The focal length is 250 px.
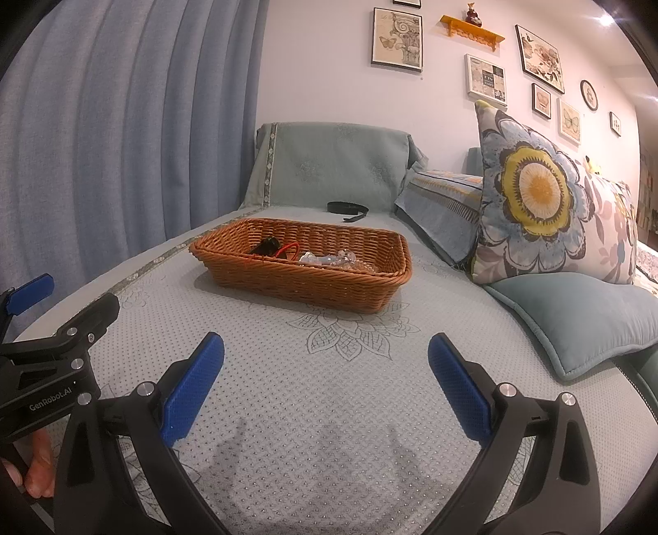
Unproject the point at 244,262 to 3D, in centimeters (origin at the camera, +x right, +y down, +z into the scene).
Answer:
(-9.5, -0.6, 27.9)

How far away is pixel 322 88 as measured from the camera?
116.9 centimetres

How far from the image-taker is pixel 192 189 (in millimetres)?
815

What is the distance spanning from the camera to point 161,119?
0.539 m

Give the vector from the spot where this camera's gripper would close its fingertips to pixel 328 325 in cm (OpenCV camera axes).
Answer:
(0.0, 2.7, 14.6)

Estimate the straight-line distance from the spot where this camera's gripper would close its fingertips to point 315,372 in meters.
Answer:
0.096

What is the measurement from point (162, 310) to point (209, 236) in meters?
0.133

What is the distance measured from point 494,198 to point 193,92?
951 millimetres

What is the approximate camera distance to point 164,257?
44.5 centimetres

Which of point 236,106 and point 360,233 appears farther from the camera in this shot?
point 236,106

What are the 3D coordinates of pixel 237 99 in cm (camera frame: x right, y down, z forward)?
(-44.9, -83.1, 99.7)

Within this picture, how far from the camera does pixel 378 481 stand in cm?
11.4

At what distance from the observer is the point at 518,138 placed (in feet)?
1.094

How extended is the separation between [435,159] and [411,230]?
2.302ft

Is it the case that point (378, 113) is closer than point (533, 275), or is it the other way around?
point (533, 275)

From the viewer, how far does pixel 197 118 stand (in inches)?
28.39

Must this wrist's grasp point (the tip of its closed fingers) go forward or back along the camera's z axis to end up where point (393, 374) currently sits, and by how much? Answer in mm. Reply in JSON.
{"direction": "forward", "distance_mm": 79}

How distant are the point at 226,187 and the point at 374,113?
35.00 inches

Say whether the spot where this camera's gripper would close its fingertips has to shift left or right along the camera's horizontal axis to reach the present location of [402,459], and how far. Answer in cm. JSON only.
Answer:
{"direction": "right", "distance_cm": 4.9}

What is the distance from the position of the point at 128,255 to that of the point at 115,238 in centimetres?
6.8

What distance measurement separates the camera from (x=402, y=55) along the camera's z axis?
40.58 inches

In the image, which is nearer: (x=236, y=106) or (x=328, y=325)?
(x=328, y=325)

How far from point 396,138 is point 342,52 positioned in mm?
647

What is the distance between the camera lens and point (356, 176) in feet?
3.802

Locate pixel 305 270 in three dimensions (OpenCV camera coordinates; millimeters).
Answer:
(-23, 4, 266)

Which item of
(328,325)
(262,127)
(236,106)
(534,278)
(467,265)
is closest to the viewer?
(328,325)

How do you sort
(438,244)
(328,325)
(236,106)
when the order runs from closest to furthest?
(328,325) → (438,244) → (236,106)
